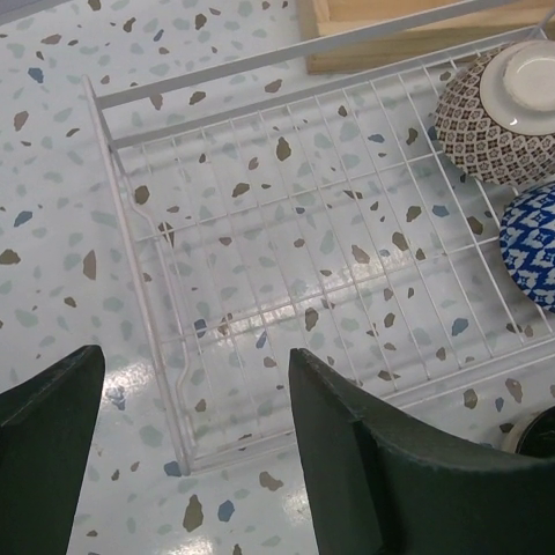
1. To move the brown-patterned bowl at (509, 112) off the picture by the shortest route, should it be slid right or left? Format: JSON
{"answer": "right"}
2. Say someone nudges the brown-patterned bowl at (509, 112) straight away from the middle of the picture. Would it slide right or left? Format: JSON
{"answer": "right"}
